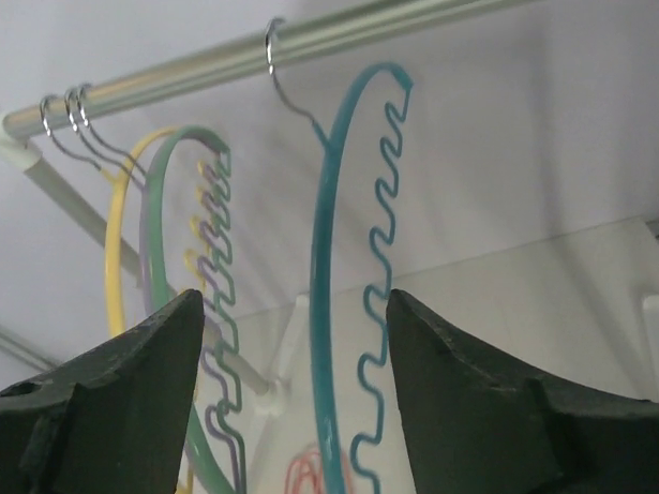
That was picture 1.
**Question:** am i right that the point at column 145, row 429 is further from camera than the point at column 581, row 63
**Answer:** No

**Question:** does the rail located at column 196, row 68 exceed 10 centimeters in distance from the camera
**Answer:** Yes

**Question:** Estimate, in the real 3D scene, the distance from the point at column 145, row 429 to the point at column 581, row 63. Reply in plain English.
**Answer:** Roughly 58.2 centimeters in a straight line.

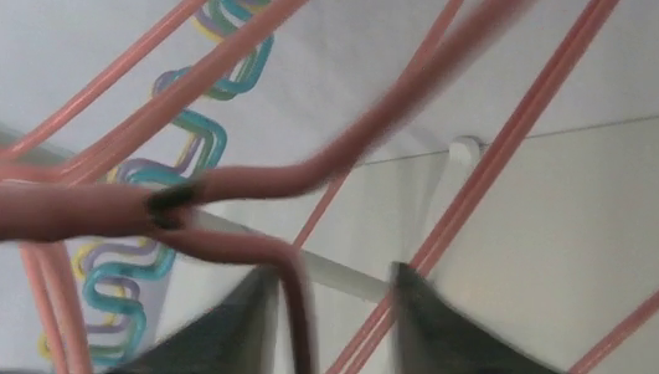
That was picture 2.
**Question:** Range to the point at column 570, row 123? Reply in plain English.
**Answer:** About 50.9 centimeters from the camera.

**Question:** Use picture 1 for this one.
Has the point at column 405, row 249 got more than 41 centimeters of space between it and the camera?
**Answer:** Yes

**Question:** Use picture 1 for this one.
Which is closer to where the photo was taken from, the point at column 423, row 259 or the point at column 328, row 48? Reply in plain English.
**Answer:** Pretty sure it's the point at column 328, row 48.

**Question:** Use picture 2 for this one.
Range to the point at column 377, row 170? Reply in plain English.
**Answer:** It's about 68.3 centimeters away.

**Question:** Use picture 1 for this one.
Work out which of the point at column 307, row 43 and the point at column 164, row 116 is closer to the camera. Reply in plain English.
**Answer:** I'd say the point at column 307, row 43.

